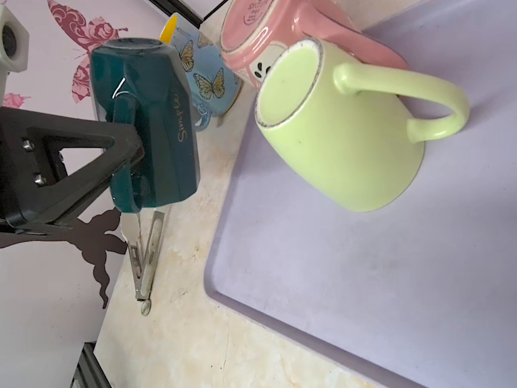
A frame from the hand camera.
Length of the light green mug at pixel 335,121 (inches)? Approx. 4.7 inches
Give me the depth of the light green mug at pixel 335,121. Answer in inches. Approx. 7.4 inches
